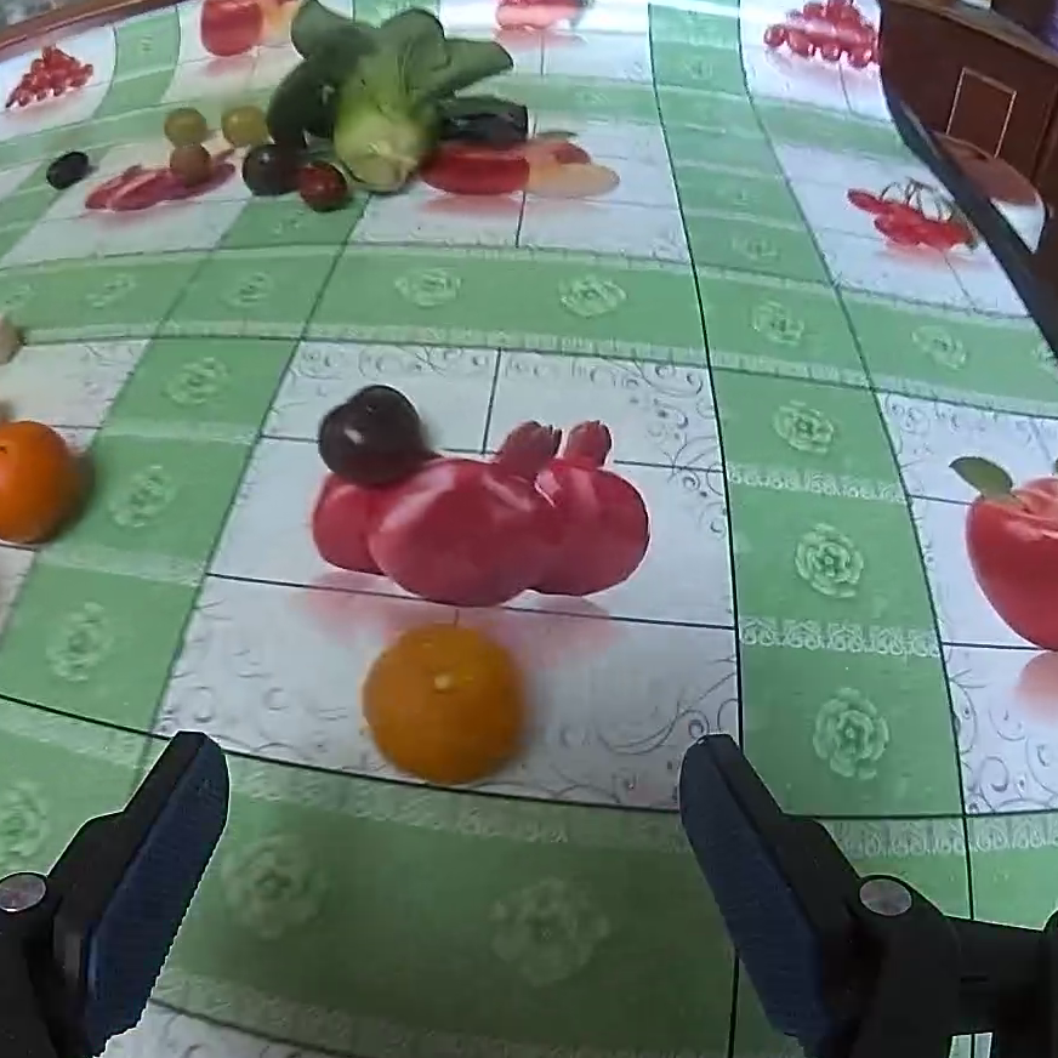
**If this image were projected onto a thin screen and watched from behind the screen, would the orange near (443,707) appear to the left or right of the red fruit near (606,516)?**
Right

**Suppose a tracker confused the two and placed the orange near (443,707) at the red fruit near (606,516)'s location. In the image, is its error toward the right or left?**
Right

